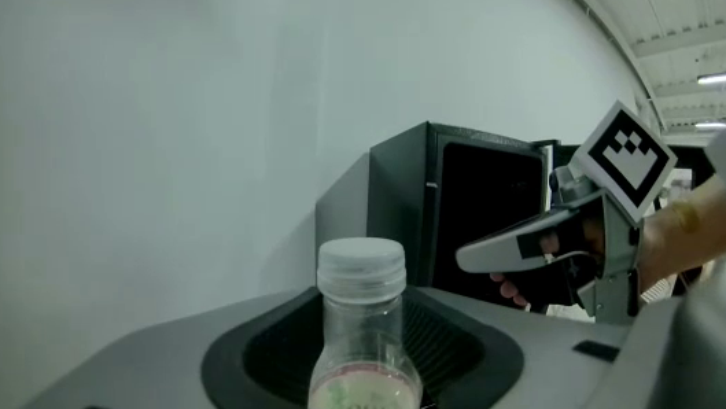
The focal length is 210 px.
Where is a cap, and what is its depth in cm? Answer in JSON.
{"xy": [358, 269], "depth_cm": 7.9}
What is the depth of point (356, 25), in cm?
62.9
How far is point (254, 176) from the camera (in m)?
0.53
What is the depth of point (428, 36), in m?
0.69
